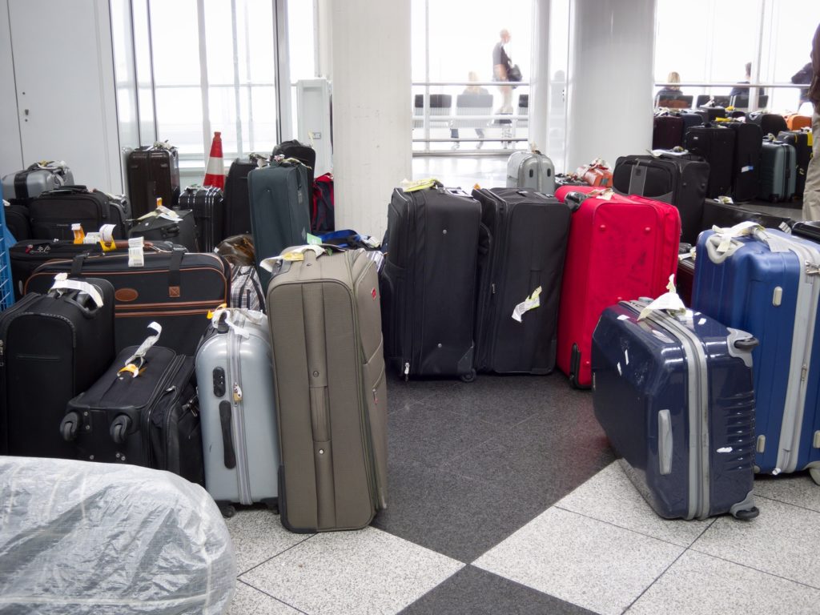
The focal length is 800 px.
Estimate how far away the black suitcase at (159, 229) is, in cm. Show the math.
Edge pixels: (128, 231), (199, 247)
Real size ≈ 39.6 cm
Size in pixels = √((199 − 128)² + (247 − 231)²) = 73 px
Depth = focal length × real size / size in pixels = 800 × 39.6 / 73 = 434.0 cm
